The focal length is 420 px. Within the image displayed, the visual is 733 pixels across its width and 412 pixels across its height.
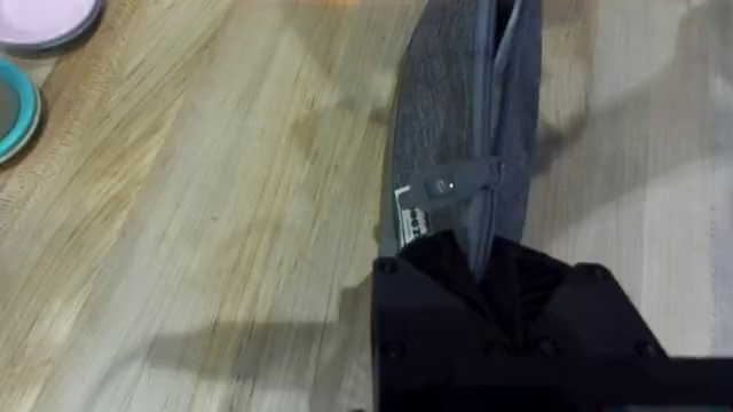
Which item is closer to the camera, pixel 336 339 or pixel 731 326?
pixel 336 339

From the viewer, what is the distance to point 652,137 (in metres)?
0.301

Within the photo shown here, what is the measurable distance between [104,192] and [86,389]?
112 mm

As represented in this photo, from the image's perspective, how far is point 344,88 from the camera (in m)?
0.293

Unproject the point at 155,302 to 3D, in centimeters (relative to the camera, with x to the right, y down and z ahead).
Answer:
(-11.9, 5.3, 23.8)

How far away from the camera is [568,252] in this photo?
26.8cm

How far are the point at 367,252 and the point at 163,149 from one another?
0.146m

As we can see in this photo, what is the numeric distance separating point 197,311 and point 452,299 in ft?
0.524

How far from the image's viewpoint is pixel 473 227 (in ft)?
0.583

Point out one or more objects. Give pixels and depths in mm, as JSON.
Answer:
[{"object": "bag", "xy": [446, 103], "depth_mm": 200}, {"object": "pink dish", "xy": [47, 17], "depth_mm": 279}]

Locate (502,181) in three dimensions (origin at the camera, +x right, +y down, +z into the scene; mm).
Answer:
(61, -13, 183)

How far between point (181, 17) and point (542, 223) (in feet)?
0.952

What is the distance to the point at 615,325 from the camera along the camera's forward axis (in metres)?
0.135

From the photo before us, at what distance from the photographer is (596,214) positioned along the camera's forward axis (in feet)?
0.913

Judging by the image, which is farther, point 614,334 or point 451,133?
point 451,133

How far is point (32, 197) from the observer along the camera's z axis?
0.251 meters

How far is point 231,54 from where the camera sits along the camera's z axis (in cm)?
29.4

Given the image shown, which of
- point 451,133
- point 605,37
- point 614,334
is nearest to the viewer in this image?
point 614,334
